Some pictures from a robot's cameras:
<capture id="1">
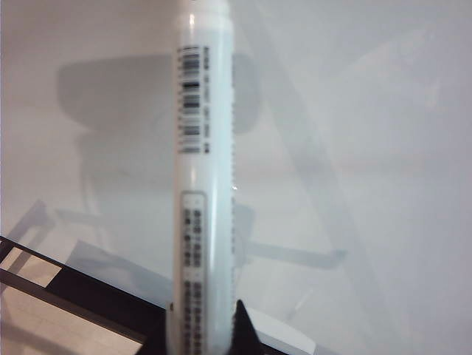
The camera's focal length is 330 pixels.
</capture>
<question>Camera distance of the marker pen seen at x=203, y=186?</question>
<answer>About 0.082 m</answer>
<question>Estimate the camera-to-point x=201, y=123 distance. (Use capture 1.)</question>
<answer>About 0.083 m</answer>
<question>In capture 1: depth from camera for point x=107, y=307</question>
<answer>About 0.423 m</answer>
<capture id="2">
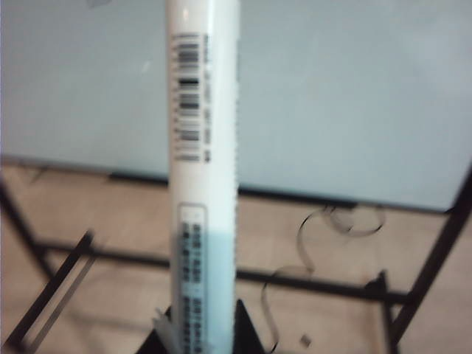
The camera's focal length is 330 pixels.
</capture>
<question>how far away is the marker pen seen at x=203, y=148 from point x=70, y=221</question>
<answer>About 1.828 m</answer>
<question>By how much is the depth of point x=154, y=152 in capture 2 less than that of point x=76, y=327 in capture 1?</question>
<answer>0.204 m</answer>
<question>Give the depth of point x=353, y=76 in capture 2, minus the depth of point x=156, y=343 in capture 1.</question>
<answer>0.514 m</answer>
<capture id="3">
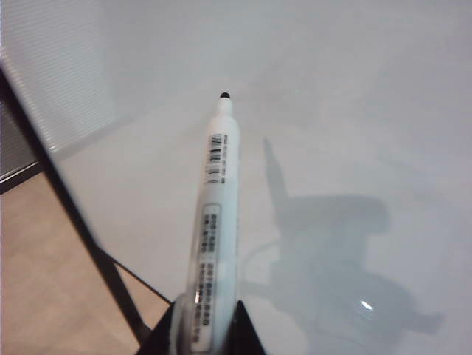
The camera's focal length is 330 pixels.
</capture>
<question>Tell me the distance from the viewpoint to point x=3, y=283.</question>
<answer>About 1.664 m</answer>
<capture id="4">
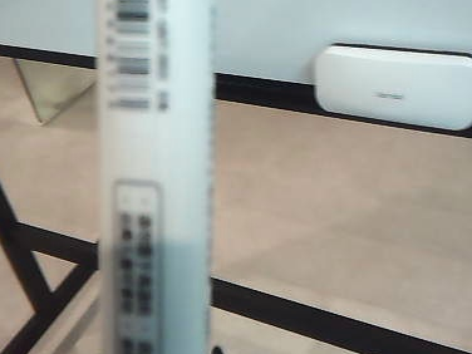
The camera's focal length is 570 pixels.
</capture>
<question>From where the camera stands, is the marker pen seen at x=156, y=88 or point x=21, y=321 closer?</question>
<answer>The marker pen seen at x=156, y=88</answer>
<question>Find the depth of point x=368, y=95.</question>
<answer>About 0.471 m</answer>
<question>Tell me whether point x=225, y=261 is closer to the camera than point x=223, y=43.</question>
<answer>No</answer>
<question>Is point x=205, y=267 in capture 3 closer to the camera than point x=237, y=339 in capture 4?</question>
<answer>Yes</answer>
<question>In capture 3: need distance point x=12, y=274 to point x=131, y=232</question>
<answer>About 1.507 m</answer>
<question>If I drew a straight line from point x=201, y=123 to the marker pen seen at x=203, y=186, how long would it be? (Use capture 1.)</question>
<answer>About 0.016 m</answer>
